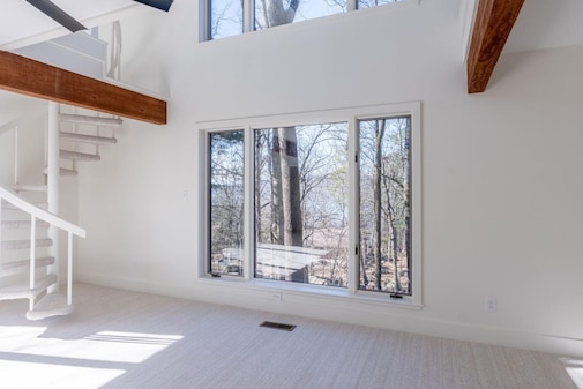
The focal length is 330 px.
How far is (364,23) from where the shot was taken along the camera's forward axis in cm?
315

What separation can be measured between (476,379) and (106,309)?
12.0ft

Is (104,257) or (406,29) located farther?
(104,257)

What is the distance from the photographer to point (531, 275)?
258cm

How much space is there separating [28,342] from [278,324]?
216 centimetres

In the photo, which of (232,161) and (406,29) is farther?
(232,161)

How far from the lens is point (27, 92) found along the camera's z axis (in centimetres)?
300

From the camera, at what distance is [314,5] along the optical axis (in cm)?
349

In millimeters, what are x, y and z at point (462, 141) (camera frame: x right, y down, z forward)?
(1510, -469, 2776)

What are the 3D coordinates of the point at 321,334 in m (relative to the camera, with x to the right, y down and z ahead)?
(0.28, 1.28, 3.01)

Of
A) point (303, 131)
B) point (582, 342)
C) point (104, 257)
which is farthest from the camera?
point (104, 257)

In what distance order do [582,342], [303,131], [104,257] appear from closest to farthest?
[582,342] < [303,131] < [104,257]

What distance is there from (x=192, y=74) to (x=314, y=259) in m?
2.69

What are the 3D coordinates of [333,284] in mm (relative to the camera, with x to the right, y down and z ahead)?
(452, 956, 3468)

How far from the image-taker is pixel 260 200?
3833 millimetres

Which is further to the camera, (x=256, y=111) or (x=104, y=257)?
(x=104, y=257)

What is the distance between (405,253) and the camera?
312 cm

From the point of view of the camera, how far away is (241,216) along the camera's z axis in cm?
396

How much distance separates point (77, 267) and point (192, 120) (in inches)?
113

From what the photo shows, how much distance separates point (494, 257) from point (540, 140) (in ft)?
3.43

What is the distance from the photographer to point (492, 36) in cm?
179

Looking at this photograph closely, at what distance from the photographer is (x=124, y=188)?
15.1 feet

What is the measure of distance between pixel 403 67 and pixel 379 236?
1634 mm
